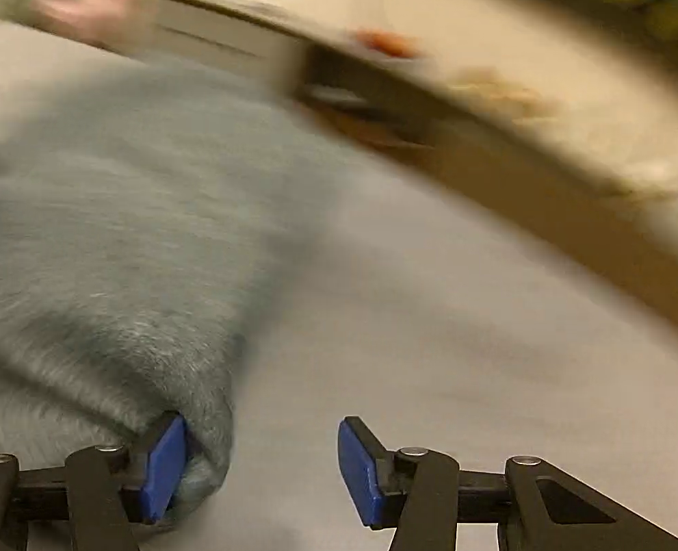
- pixel 440,93 depth from viewpoint (centimeters): 138.1
- additional distance pixel 282,72 beyond pixel 520,403 (centimeters): 118.7
- true distance pixel 303,314 to pixel 282,72 (centimeters): 136.6
- depth of pixel 303,314 (centimeters): 29.2
- range to pixel 427,198 (centimeters): 52.4
- pixel 317,98 behind pixel 623,347 (depth) (centimeters): 115.8
- distance from pixel 440,93 to pixel 623,347 (centimeters): 111.5
